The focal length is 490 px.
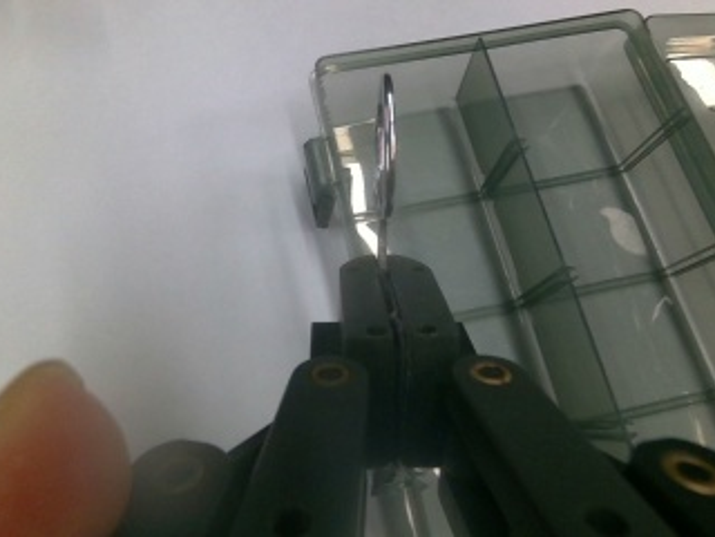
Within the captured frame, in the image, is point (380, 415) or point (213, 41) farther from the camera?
point (213, 41)

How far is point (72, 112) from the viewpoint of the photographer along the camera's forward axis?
0.701 ft

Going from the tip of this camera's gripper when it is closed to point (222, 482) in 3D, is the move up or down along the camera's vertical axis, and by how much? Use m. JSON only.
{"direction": "down", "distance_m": 0.018}

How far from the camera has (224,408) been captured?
0.177 m

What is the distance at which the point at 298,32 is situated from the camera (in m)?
0.231

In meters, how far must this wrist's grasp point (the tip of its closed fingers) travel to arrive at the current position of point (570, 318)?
0.081

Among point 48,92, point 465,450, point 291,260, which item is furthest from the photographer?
point 48,92

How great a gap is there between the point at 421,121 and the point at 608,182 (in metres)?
0.085

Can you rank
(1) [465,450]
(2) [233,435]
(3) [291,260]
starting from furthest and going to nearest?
(3) [291,260]
(2) [233,435]
(1) [465,450]

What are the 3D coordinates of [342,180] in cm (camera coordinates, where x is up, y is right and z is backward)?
(3.0, -0.5, -16.6)

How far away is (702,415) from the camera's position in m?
0.183

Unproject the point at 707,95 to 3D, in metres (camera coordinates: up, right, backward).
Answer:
(0.078, 0.157, -0.222)

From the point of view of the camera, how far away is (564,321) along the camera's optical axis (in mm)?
165

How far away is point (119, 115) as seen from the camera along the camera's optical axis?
214mm

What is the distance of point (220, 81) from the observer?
22.1 cm

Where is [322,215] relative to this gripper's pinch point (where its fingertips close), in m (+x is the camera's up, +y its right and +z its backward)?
(0.027, -0.018, -0.074)

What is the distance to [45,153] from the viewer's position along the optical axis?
0.207 m

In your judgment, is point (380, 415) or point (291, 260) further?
point (291, 260)

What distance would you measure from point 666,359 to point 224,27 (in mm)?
240

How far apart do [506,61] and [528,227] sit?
7.3 cm

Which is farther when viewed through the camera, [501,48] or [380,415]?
[501,48]

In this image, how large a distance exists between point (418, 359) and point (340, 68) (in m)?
0.136

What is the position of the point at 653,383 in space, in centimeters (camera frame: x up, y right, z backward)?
(-4.3, 11.1, -18.6)

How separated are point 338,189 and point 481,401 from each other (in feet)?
0.374

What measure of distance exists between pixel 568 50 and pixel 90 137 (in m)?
0.208

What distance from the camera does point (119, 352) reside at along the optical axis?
18.2 cm

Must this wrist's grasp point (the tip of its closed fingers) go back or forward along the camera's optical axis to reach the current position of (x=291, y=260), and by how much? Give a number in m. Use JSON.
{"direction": "forward", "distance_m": 0.083}
